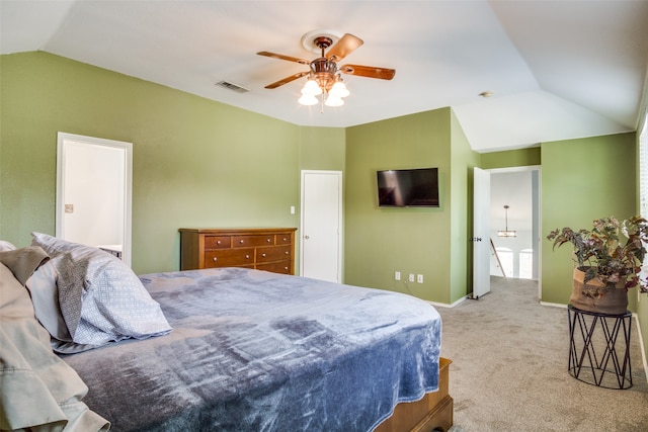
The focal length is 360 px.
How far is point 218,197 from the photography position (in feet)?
14.7

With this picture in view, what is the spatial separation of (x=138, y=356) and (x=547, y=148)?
5.34 meters

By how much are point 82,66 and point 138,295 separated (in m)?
3.09

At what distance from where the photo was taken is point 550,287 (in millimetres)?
4730

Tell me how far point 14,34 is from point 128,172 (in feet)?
4.49

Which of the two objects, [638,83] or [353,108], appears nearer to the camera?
[638,83]

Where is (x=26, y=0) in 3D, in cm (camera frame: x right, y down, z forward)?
(-182, -132, 218)

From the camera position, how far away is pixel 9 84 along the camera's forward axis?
2.91 meters

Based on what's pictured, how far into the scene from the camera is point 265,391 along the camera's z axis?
96 cm

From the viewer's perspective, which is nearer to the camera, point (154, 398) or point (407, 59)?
point (154, 398)

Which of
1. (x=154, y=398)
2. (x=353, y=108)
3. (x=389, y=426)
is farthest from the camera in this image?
(x=353, y=108)

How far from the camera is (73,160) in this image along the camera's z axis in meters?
4.90

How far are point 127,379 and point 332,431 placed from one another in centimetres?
64

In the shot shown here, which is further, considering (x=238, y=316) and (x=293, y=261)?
(x=293, y=261)

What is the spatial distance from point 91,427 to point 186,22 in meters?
2.73

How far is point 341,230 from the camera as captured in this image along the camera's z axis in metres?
5.67

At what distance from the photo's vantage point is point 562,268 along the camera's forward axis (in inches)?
183

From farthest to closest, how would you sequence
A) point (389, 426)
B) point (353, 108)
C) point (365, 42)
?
point (353, 108) → point (365, 42) → point (389, 426)

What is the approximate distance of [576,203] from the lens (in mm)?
4582

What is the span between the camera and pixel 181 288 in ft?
6.68

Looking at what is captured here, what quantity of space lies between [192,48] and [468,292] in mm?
4752

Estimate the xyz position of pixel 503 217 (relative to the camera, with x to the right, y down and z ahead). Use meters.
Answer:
(4.73, 0.03, 9.38)

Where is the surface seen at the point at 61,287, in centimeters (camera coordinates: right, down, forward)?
(-85, 23, 115)
